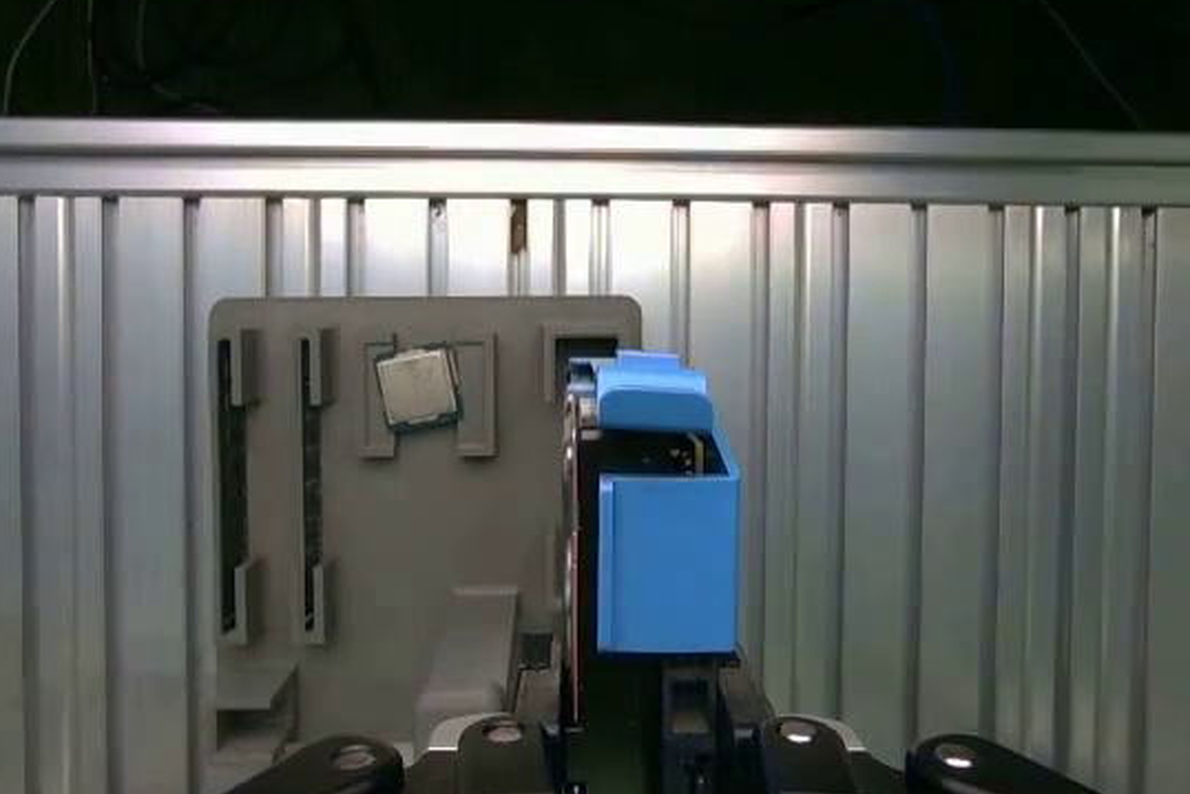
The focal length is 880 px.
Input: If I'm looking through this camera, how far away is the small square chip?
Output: Its depth is about 410 millimeters.
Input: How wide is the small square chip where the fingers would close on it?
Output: Close to 35 millimeters.
